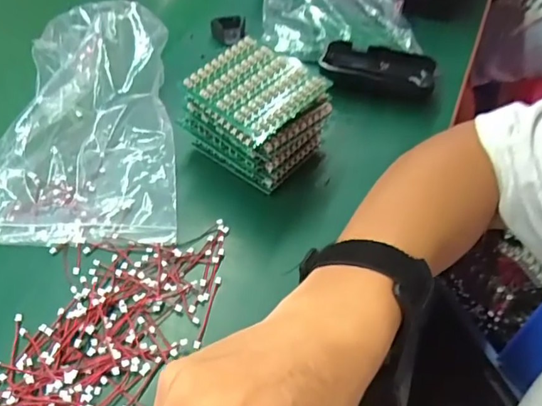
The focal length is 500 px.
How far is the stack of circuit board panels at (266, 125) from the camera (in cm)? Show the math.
Endpoints: (192, 72), (314, 154)
Real size ≈ 12.0 cm
Size in the image = √((314 - 192)² + (154 - 72)²) = 147 px
Depth = focal length · real size / size in the image = 500 · 12.0 / 147 = 40.8 cm
